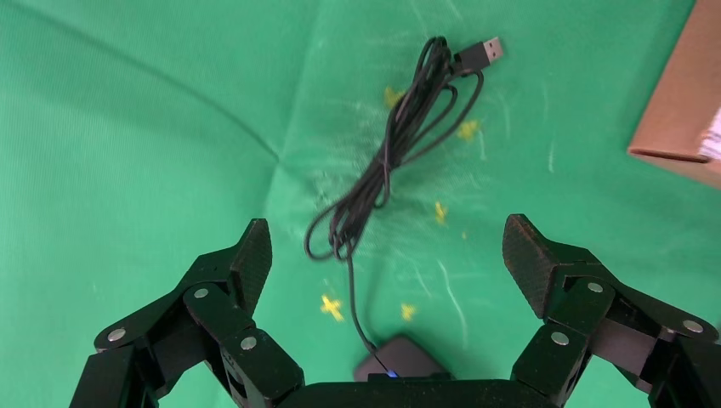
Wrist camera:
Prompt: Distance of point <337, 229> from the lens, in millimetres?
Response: roughly 253 millimeters

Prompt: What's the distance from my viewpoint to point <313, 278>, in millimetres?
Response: roughly 266 millimeters

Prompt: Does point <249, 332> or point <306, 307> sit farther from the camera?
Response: point <306, 307>

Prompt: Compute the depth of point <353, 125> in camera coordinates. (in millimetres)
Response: roughly 240 millimeters

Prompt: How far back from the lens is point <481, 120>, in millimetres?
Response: roughly 254 millimeters

